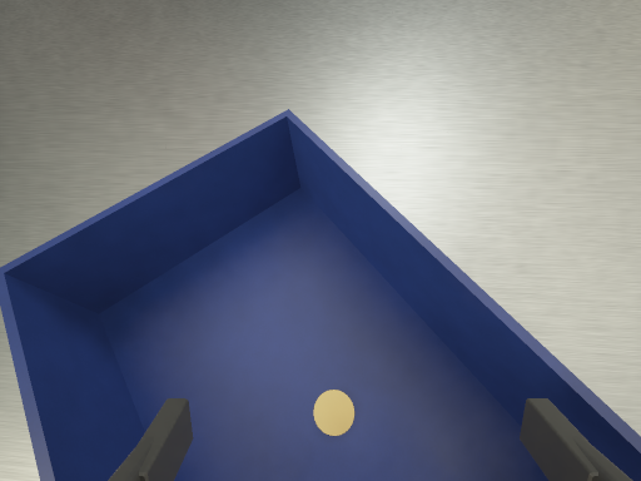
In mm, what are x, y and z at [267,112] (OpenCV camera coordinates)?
(-49, -119, 302)

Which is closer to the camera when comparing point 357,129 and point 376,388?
point 376,388

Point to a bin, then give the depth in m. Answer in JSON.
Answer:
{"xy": [274, 328], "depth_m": 0.201}

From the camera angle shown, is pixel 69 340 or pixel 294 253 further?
pixel 294 253

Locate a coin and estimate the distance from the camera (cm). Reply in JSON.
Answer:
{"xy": [333, 412], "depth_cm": 17.5}

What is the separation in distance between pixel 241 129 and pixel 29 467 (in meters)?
0.27

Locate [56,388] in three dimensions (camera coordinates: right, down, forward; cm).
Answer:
(-11.3, 6.4, 14.0)

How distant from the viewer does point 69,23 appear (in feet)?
1.34

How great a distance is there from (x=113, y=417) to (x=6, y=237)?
0.626 feet

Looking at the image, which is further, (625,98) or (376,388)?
(625,98)

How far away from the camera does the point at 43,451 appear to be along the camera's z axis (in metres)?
0.12

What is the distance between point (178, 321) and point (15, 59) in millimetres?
404

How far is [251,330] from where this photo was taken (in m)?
0.20

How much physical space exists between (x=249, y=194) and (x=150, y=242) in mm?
68

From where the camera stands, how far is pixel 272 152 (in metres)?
0.21

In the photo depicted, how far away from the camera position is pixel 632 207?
227 millimetres

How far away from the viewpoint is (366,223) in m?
0.18

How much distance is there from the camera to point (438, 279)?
15.2cm

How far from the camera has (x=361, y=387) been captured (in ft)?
0.60
